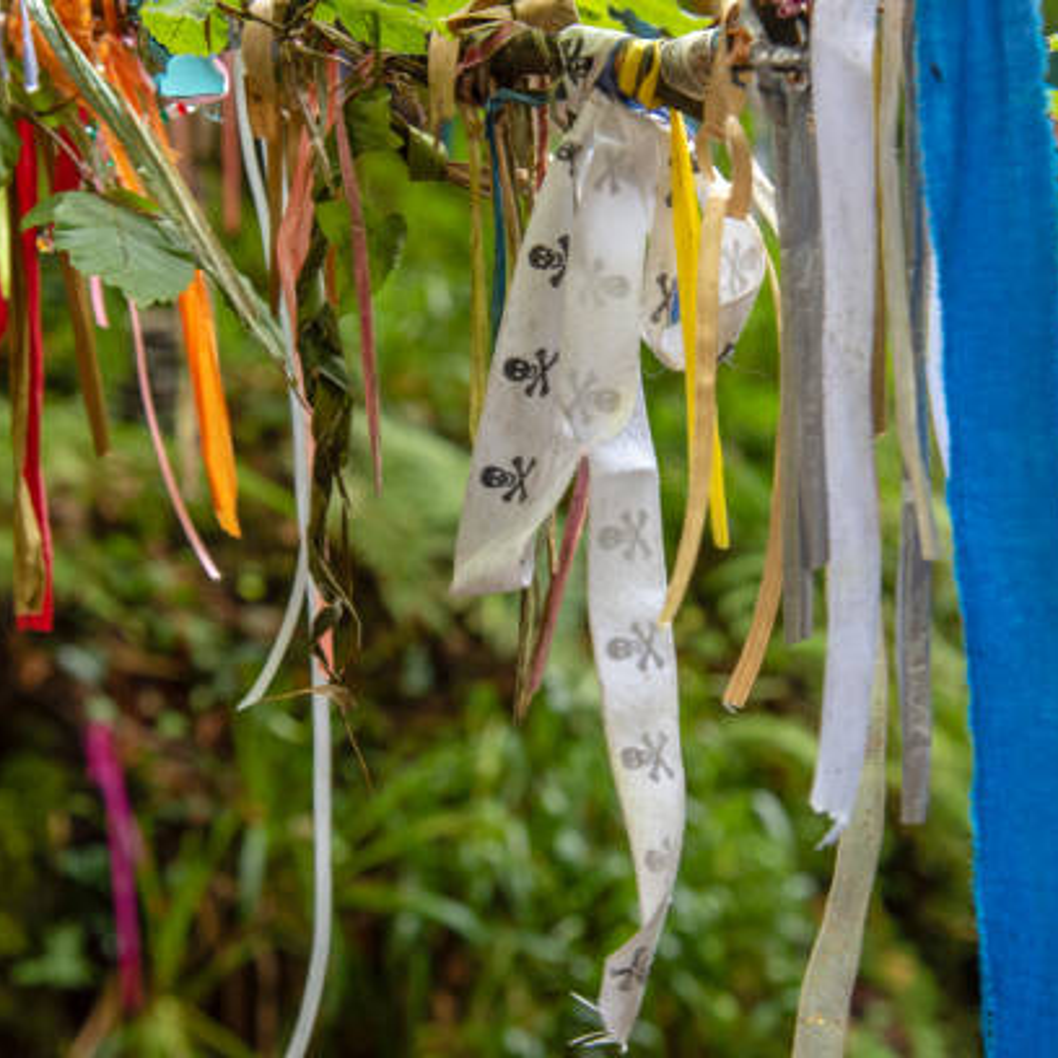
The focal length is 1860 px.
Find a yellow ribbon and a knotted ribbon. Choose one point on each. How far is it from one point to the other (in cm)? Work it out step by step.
Yellow ribbon: at (691, 320), depth ≈ 68.5 cm
Knotted ribbon: at (602, 421), depth ≈ 69.1 cm
Difference across the image ≈ 4.9 cm
Depth difference = 69.1 − 68.5 = 0.6 cm
Distance = √(difference across the image² + depth difference²) = √(4.9² + 0.6²) = 4.9 cm
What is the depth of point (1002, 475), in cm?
57.3
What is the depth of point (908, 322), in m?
0.612
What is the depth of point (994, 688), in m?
0.574
